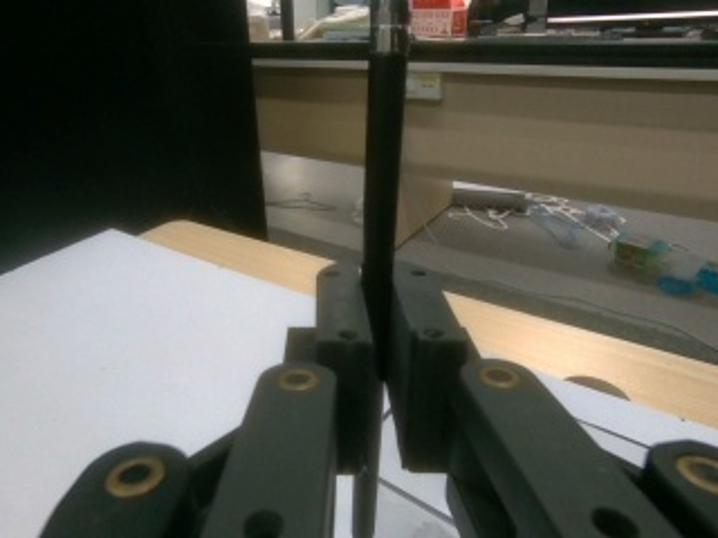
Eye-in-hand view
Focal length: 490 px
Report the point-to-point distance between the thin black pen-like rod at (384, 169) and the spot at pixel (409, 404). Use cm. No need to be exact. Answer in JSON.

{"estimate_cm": 4}

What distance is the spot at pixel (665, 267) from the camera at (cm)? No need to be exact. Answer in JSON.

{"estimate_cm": 163}

